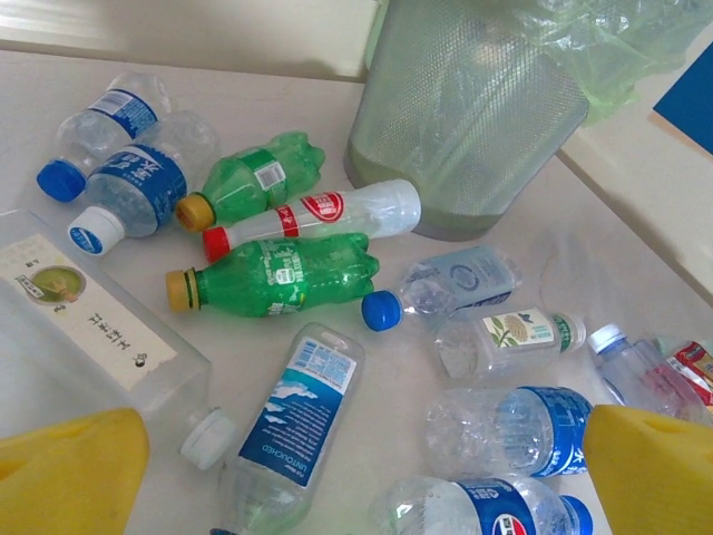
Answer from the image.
The vertical direction in the picture that takes the blue label at pixel (568, 407) to the red cap at pixel (216, 245) is up.
Left/right direction to push the blue label at pixel (568, 407) to the green bottle at pixel (269, 278): left.
In image terms, the vertical direction the blue label at pixel (568, 407) must move to reach the green bottle at pixel (269, 278) is up.
To sit at the horizontal centre of the frame, the red cap at pixel (216, 245) should move right.
